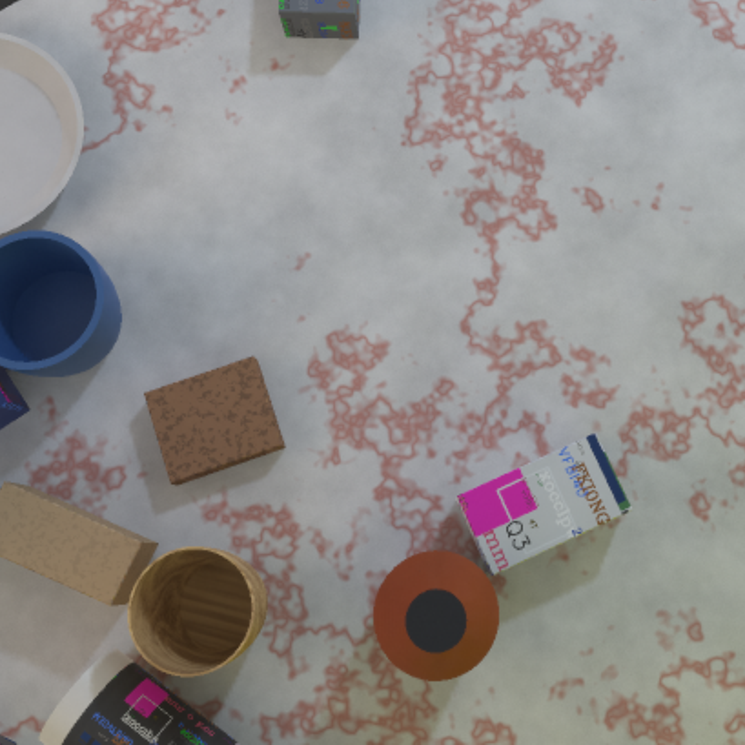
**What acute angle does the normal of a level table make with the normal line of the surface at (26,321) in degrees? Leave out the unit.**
0

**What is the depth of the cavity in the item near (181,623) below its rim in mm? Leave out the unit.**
98

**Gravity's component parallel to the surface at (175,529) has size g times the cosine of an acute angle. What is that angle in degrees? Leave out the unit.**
90

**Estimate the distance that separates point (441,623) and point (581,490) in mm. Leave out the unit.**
211

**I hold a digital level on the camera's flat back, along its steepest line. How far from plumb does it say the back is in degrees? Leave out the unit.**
80

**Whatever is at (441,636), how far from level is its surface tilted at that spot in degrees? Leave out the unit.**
0

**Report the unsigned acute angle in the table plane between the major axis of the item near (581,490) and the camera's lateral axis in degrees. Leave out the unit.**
23

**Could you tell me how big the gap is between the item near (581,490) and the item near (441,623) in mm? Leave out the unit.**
6

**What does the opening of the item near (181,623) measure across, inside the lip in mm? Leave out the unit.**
70

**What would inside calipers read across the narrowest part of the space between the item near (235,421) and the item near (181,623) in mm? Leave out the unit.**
54

